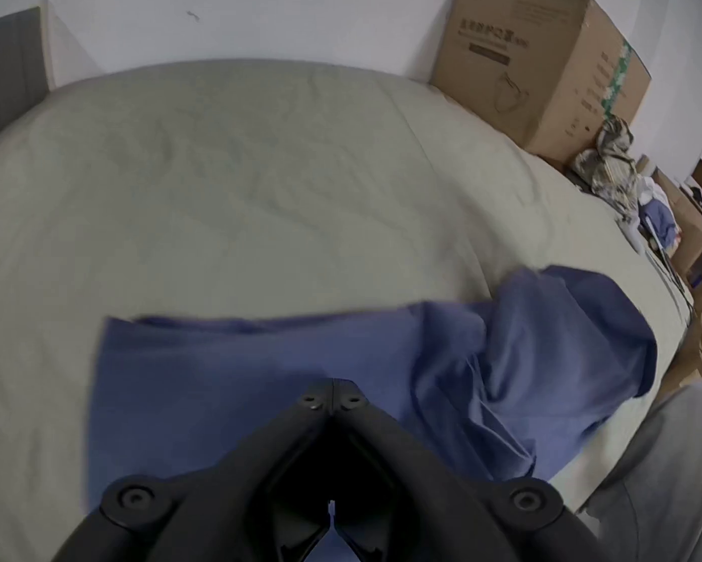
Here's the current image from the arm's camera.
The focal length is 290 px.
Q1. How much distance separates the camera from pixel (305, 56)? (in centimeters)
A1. Approximately 78 cm

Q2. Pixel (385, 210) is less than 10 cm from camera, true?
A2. No

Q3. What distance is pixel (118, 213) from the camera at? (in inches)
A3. Approximately 8 in

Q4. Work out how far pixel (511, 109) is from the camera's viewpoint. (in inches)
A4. Approximately 25 in

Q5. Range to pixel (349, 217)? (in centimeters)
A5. Approximately 26 cm

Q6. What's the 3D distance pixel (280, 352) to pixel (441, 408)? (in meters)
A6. Approximately 0.10 m

